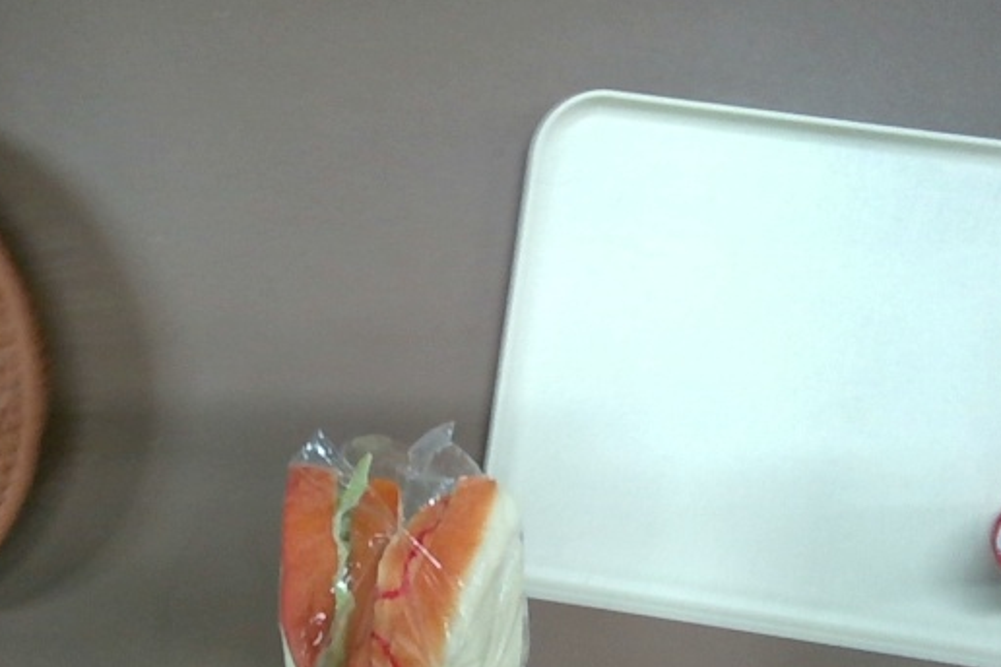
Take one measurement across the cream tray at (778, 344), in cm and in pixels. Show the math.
Physical span ≈ 27.2 cm
Edge pixels: (778, 634), (842, 122)
Span in the image = √((842 − 778)² + (634 − 122)²) = 516 px
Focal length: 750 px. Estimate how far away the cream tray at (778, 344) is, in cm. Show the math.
Distance from the camera = focal length × physical span ÷ span in the image = 750 × 27.2 ÷ 516 = 39.5 cm
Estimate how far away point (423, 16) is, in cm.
37.8
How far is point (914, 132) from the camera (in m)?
0.365
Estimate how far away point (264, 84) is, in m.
0.391
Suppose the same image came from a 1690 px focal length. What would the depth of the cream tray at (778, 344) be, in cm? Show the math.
Distance from the camera = focal length × physical span ÷ span in the image = 1690 × 27.2 ÷ 516 = 89.1 cm
